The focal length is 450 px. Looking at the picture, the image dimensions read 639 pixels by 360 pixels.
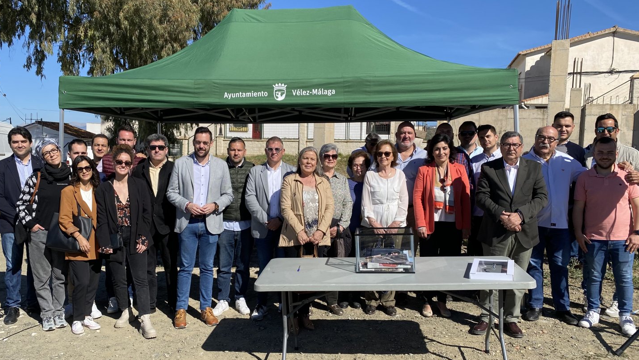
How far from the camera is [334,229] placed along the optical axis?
13.5ft

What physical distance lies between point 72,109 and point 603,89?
27630 millimetres

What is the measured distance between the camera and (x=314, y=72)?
14.9 ft

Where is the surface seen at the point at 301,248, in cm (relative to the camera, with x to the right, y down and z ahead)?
(-16, 59, 393)

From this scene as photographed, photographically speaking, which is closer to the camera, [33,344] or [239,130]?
[33,344]

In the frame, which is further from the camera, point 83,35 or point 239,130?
point 239,130

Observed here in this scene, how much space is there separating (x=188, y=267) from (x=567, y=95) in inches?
1009

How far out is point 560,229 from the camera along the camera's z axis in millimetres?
4001

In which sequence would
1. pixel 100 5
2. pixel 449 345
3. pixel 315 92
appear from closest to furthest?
pixel 449 345
pixel 315 92
pixel 100 5

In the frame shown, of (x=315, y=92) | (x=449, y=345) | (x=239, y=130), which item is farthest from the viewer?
(x=239, y=130)

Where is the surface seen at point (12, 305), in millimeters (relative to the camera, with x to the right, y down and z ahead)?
(-2817, 1153, 4101)

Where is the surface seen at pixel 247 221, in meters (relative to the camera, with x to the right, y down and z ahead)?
(-0.68, 0.39, 4.27)

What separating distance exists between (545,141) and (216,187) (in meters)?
2.94

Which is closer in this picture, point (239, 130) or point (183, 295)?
point (183, 295)

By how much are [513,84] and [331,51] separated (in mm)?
1904

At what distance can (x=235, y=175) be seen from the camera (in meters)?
4.27

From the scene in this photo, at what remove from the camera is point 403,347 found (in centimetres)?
360

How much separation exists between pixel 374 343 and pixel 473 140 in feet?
7.90

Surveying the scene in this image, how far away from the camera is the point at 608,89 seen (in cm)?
2483

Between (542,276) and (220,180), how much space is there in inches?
122

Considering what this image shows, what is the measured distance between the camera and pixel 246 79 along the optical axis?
4.41 meters

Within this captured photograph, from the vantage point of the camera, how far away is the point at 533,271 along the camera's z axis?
13.5 ft

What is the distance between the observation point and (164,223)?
411cm
